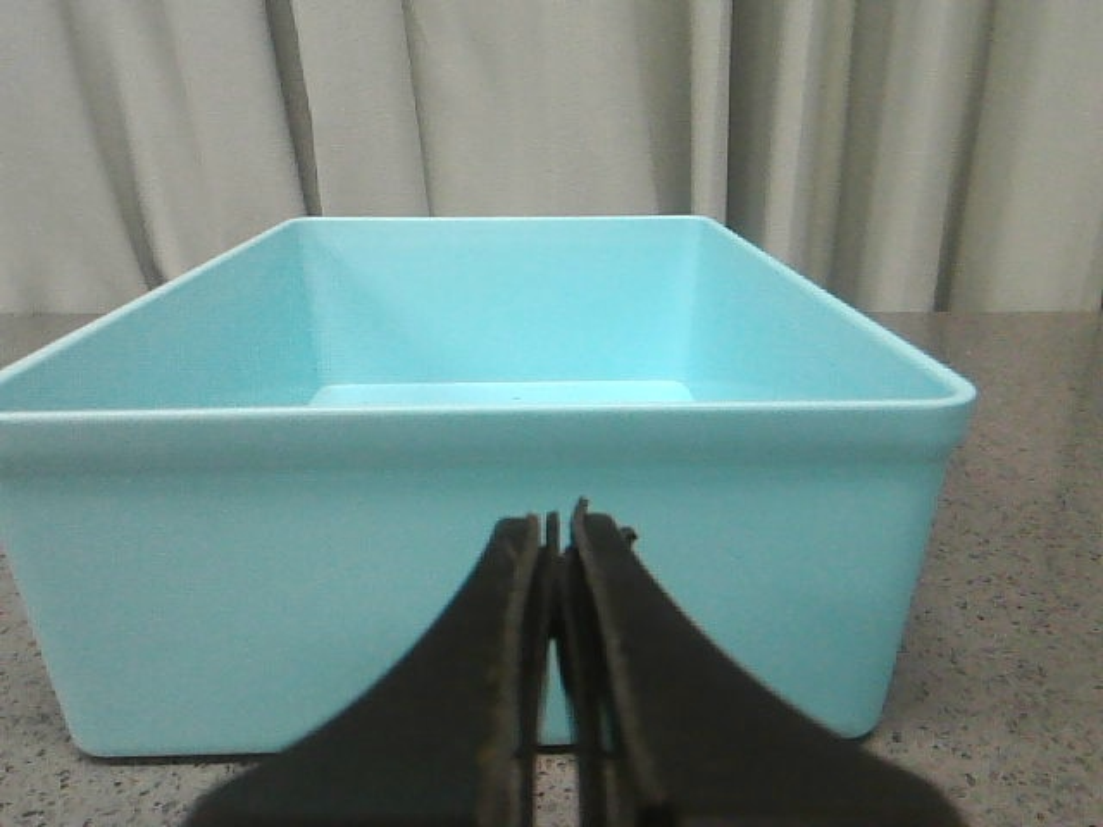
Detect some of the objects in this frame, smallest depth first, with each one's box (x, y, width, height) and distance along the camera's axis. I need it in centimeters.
light blue plastic bin: [0, 217, 974, 538], 19.5 cm
beige curtain: [0, 0, 1103, 312], 66.4 cm

